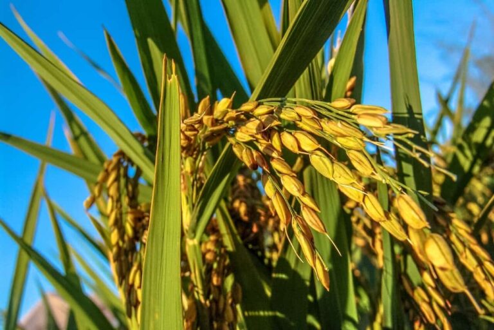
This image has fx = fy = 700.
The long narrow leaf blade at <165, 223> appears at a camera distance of fifteen centimetres.
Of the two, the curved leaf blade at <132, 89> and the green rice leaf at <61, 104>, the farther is the green rice leaf.
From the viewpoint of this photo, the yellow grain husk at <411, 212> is fourteen centimetres away.
